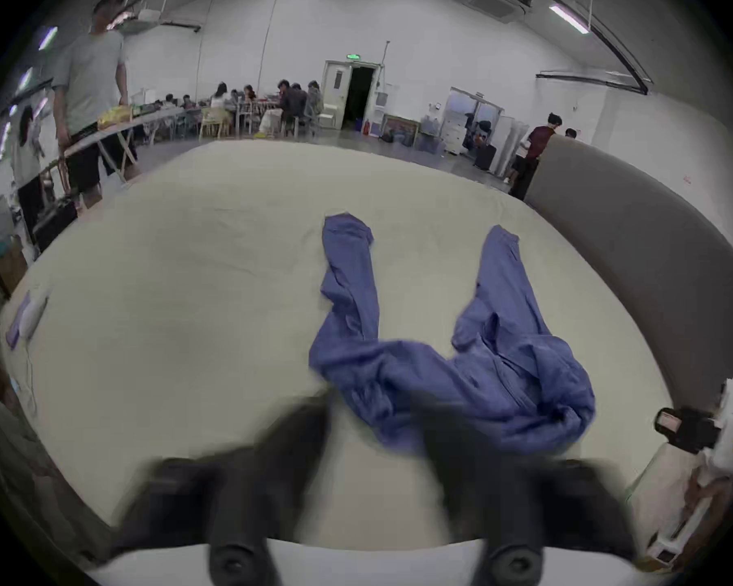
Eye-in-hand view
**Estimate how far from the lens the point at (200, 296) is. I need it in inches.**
10.6

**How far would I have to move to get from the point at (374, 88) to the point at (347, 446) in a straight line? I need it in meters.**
7.189

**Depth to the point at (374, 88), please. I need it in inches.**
182.2

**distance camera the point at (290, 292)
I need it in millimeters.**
309

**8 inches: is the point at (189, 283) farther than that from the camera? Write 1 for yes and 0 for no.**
1

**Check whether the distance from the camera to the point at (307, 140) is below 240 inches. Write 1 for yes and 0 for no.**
1

